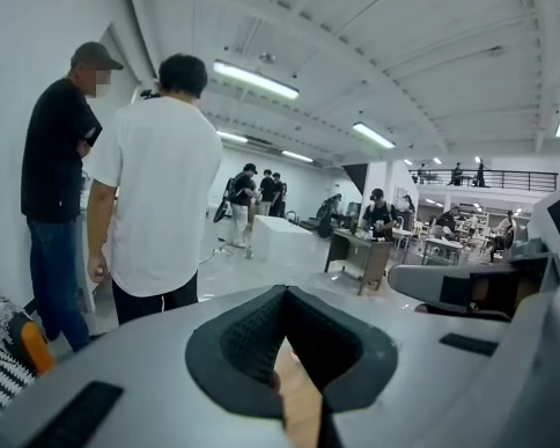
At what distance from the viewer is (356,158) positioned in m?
4.623

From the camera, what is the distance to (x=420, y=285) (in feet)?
0.316

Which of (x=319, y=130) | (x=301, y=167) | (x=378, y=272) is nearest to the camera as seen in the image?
(x=378, y=272)

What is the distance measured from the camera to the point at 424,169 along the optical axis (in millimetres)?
3964

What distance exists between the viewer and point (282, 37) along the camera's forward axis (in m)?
1.271

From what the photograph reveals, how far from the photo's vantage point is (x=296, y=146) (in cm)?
465.9

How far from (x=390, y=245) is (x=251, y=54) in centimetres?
316.1

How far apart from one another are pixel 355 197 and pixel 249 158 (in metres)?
3.652

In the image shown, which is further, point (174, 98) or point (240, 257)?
point (240, 257)

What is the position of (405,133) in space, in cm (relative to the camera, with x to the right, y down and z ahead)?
(257.2, -176.8, 278.9)

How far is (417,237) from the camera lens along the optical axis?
3.739 meters

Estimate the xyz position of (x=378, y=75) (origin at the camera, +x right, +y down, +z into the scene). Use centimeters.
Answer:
(118.5, -171.8, 145.4)

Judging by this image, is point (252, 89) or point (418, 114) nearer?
point (418, 114)

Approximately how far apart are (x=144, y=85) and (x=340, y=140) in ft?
14.135

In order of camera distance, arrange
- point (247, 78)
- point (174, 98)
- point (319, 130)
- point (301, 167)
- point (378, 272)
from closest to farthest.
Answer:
point (174, 98)
point (247, 78)
point (378, 272)
point (319, 130)
point (301, 167)

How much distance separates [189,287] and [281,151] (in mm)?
4750

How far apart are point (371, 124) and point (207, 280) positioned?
3.837 m

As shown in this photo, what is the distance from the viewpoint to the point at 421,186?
4.260m

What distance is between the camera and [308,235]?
302.0cm

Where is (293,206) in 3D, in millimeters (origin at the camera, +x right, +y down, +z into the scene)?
(406, -526, 5286)

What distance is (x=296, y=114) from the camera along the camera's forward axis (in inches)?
119.46

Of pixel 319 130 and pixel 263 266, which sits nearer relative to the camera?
pixel 263 266

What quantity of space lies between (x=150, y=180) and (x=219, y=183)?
476.4 cm
